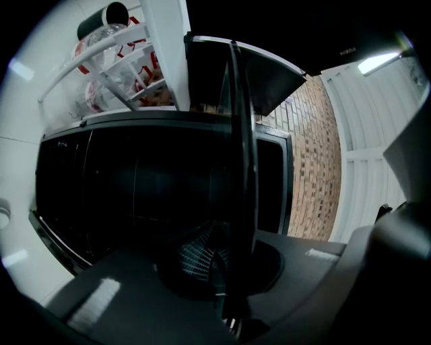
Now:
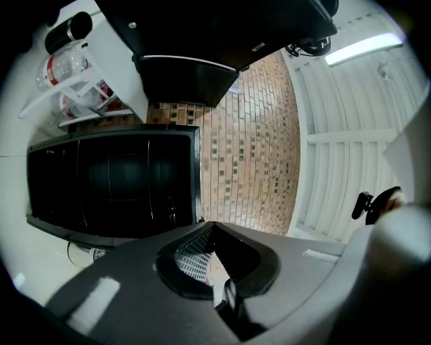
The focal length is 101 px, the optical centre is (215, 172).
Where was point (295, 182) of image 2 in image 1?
[335, 204]
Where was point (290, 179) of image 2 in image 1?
[332, 202]
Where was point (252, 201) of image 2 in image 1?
[297, 227]
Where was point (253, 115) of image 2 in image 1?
[302, 128]
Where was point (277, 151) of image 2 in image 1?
[323, 169]
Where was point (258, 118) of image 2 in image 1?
[306, 131]
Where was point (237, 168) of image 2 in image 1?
hidden
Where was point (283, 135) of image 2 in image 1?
[328, 151]
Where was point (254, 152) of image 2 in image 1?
[303, 170]
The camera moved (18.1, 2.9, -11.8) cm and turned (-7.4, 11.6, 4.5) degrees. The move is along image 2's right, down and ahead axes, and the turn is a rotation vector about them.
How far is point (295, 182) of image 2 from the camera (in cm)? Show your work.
In image 1: (335, 204)
Lens distortion: too large to triangulate
Depth: about 113.7 cm
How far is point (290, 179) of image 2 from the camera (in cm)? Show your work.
In image 1: (332, 202)
Lens distortion: too large to triangulate
Depth: about 108.8 cm
